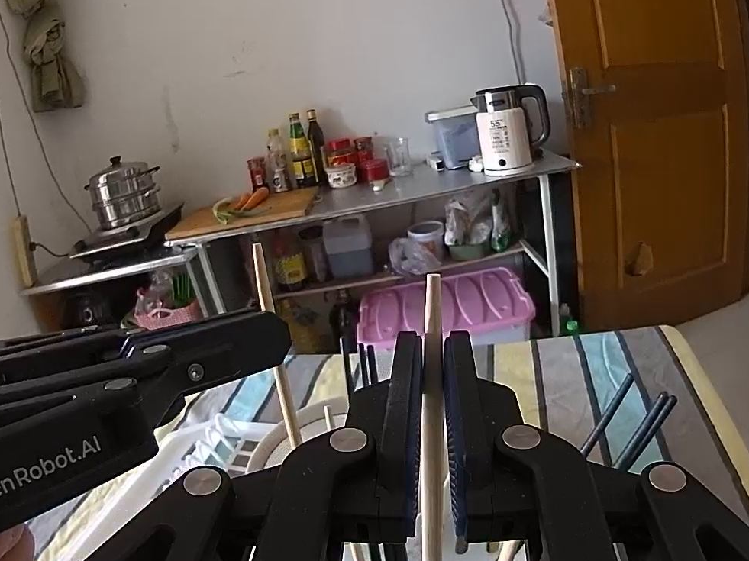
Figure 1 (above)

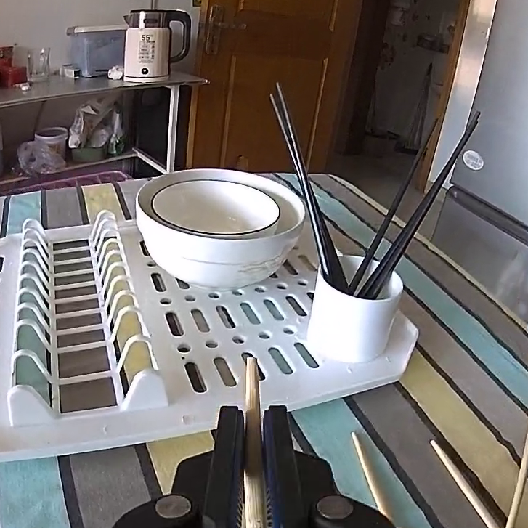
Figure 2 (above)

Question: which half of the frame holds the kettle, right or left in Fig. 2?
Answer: Left

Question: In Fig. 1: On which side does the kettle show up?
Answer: Right

